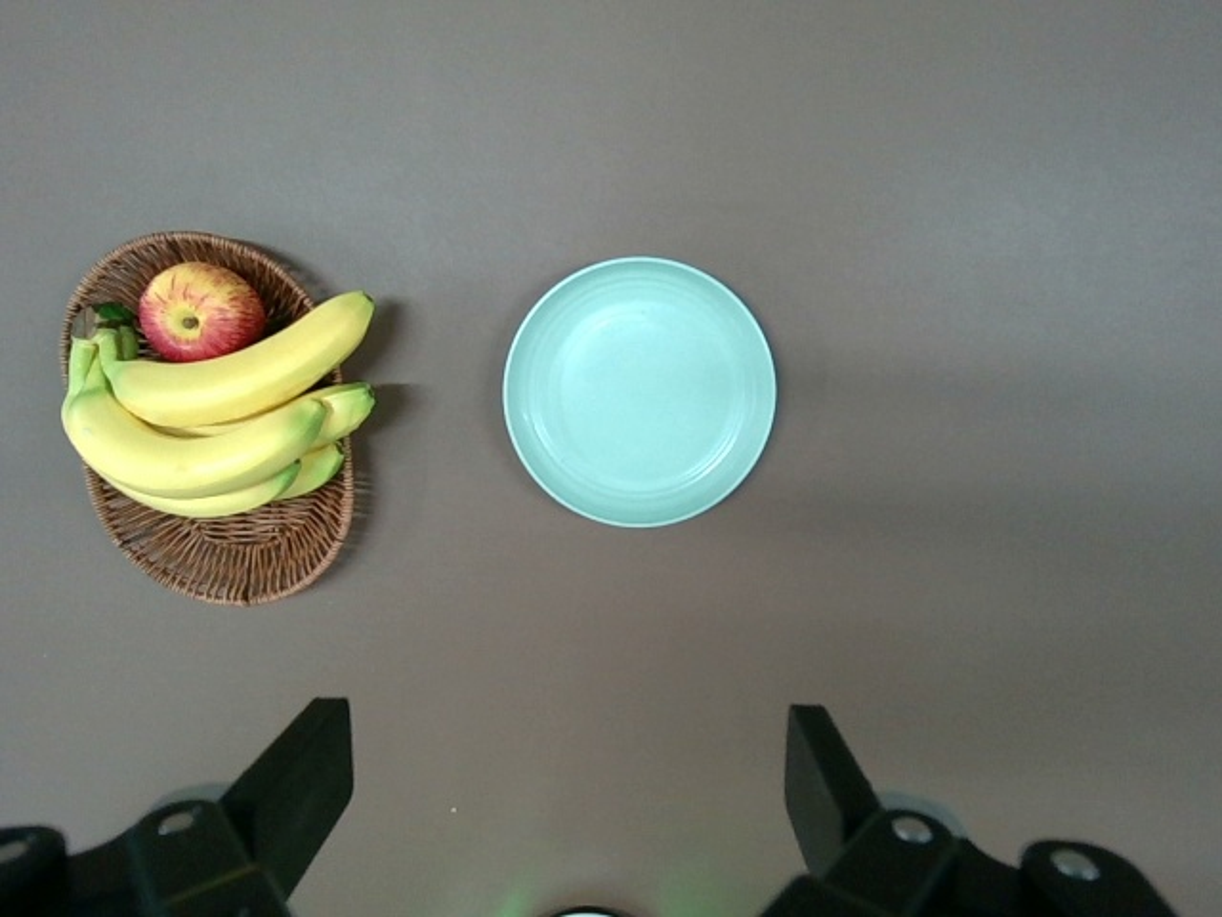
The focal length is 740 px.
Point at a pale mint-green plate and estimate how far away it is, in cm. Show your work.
Pixel: (638, 371)
Opposite edges: (505, 392), (776, 392)
Size in pixels = 776 - 505 = 271 px
Real size ~ 20.0 cm
Depth = focal length * real size / size in pixels = 740 * 20.0 / 271 = 54.6 cm
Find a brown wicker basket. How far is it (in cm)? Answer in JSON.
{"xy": [260, 554], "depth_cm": 59.1}
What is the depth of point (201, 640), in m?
0.626
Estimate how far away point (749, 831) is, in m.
0.657
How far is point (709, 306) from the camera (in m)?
0.540
